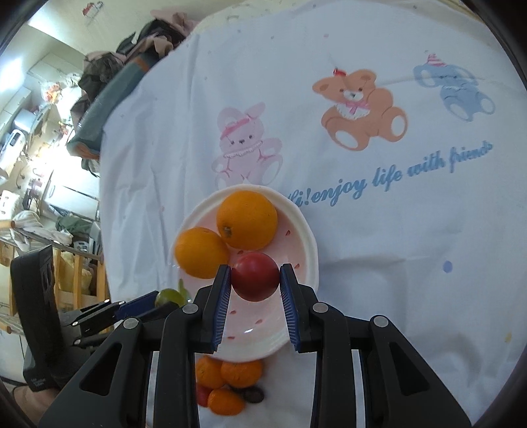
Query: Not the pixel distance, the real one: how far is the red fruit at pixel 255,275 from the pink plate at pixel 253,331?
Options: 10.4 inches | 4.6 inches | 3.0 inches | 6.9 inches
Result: 4.6 inches
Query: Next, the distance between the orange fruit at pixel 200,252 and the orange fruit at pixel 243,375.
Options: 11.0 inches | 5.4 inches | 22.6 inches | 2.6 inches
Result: 5.4 inches
